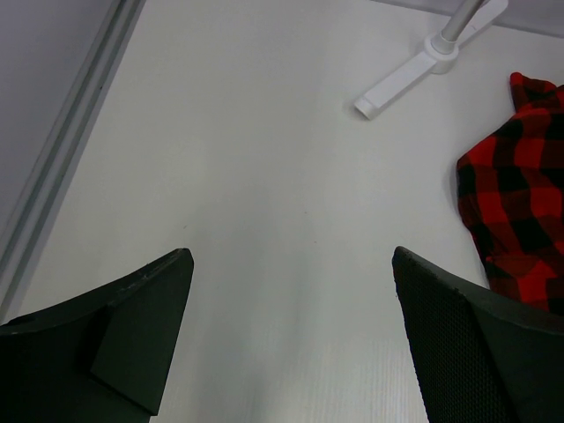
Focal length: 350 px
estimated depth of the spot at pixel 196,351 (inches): 13.2
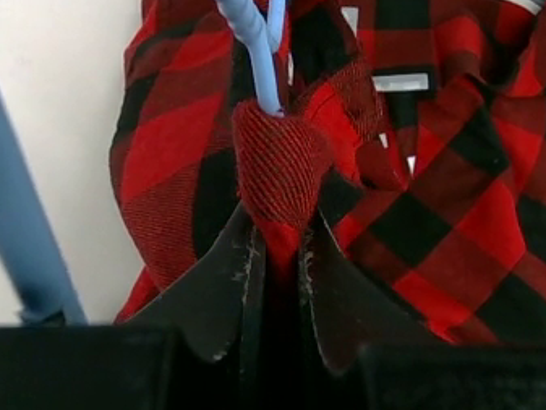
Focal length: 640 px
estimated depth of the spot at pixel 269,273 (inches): 4.1
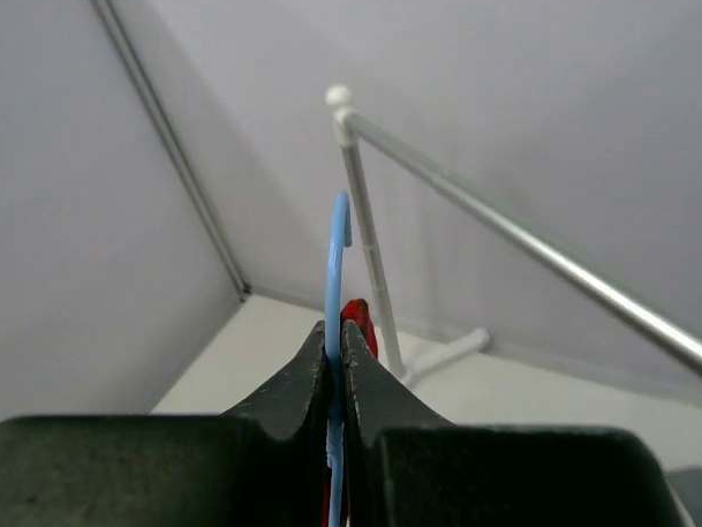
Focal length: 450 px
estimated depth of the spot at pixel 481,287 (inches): 31.3
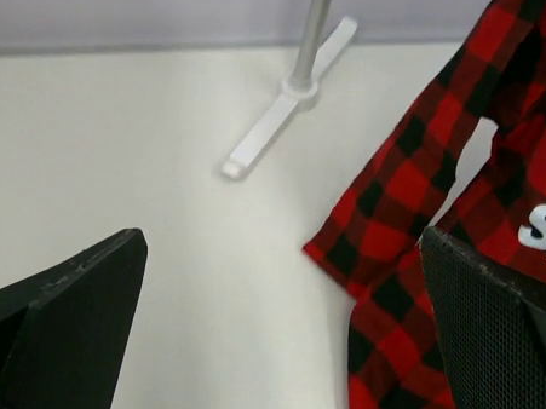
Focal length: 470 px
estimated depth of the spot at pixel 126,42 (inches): 28.4
